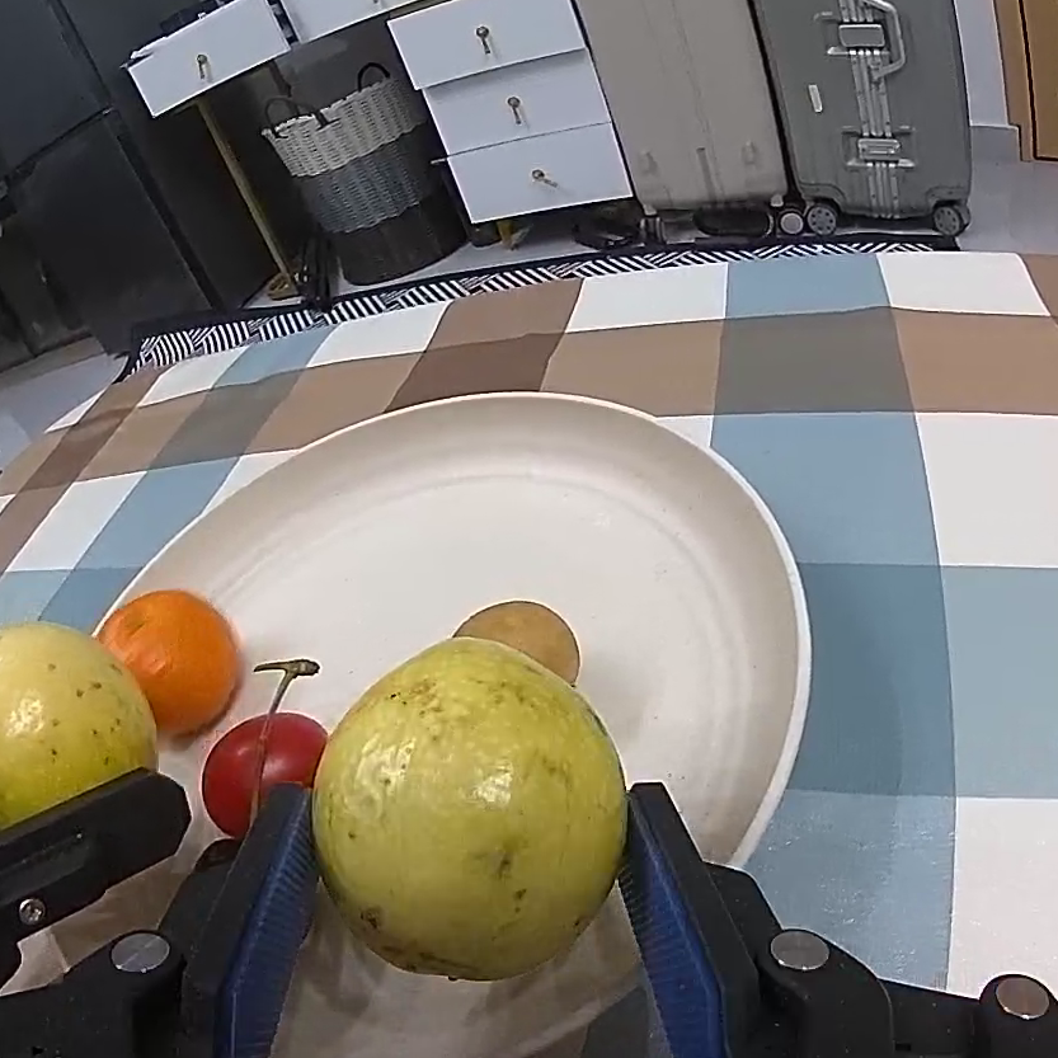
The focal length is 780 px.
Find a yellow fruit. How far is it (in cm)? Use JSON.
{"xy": [468, 786], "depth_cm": 10.2}
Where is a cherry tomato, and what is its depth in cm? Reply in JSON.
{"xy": [235, 763], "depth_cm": 17.7}
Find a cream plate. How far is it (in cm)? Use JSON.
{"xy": [404, 522], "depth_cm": 27.6}
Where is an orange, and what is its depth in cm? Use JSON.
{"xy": [172, 636], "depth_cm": 22.2}
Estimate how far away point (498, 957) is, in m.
0.103
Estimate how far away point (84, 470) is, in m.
0.448
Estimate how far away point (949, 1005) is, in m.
0.068
